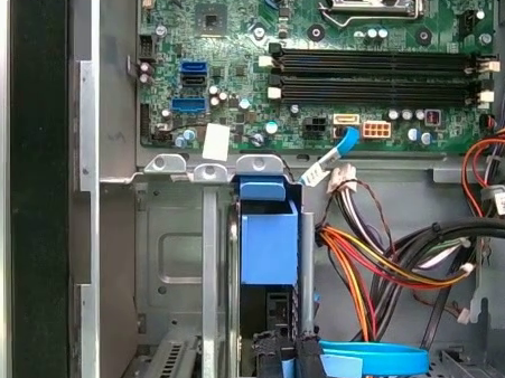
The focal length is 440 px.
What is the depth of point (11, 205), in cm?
14.6
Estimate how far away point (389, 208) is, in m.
0.322
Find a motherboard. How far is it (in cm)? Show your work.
Location: (295, 28)
Opposite edges: (139, 32), (493, 32)
Apparent size = 493 - 139 = 354 px
True size ≈ 24.9 cm
Depth = focal length * true size / apparent size = 440 * 24.9 / 354 = 30.9 cm
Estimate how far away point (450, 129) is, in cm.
31.3
